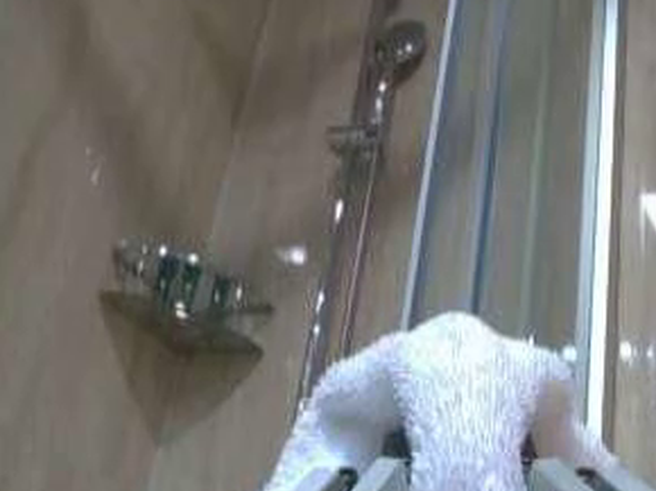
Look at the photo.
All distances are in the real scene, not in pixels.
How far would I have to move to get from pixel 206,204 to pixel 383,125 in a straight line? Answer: approximately 0.43m
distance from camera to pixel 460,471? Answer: approximately 0.19m
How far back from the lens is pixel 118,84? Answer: approximately 1.48m
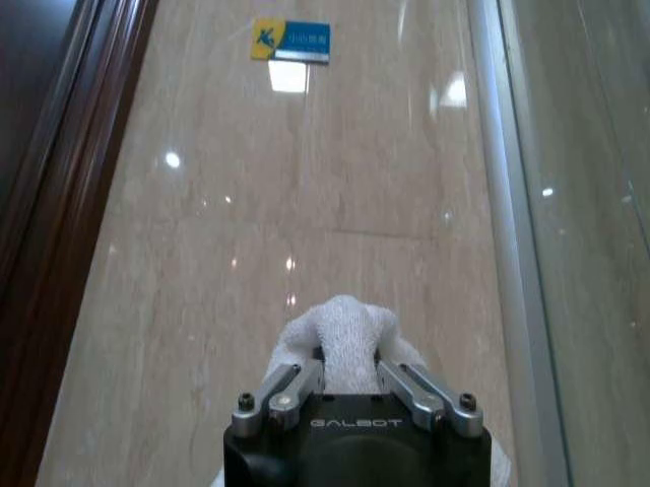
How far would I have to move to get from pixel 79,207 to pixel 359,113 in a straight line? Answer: approximately 0.39m
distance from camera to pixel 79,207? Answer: approximately 0.42m
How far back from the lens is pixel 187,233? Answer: approximately 0.43m
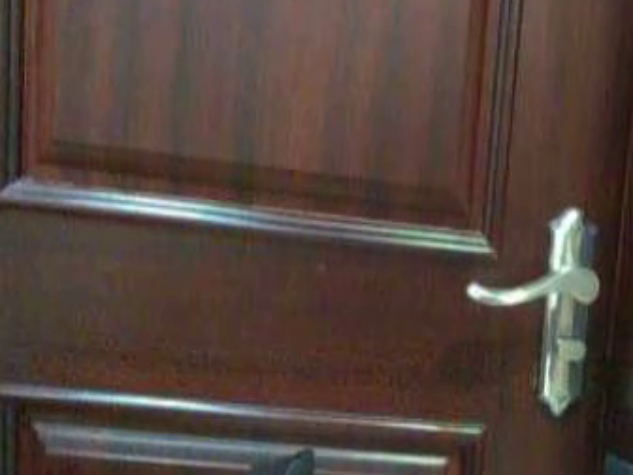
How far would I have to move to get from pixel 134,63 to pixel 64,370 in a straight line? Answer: approximately 0.21m
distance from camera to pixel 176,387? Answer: approximately 0.58m
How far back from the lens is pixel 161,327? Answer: approximately 0.58m
